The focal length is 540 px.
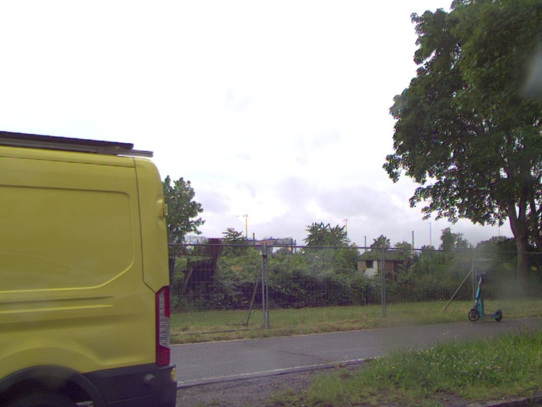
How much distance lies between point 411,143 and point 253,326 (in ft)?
70.6

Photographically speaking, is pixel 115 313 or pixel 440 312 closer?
pixel 115 313

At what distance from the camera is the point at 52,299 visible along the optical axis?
3865 mm

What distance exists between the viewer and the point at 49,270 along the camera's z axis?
385 cm

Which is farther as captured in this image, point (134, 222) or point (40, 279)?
point (134, 222)

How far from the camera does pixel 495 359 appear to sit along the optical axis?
7662 millimetres

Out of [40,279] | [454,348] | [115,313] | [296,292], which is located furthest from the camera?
[296,292]

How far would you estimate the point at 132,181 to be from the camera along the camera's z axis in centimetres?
425

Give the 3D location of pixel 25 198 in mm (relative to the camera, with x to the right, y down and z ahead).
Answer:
(-1760, -34, 3826)

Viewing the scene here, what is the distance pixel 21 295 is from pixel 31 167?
0.88 m

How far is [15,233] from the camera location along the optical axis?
377 centimetres

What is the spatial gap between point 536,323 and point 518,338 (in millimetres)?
1257

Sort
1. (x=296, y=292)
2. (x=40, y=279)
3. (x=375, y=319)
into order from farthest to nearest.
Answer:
(x=296, y=292), (x=375, y=319), (x=40, y=279)

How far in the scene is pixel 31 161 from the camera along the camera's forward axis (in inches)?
154

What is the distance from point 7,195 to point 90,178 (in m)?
0.60

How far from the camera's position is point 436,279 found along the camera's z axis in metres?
25.6

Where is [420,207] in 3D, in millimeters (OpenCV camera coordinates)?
(9807, 290, 35674)

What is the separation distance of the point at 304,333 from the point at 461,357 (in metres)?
3.53

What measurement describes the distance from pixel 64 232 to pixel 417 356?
5380mm

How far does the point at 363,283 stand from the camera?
74.6ft

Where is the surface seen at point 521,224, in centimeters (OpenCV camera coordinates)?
(1340, 112, 2922)

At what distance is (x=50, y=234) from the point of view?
3898 millimetres

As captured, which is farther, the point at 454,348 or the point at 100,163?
the point at 454,348
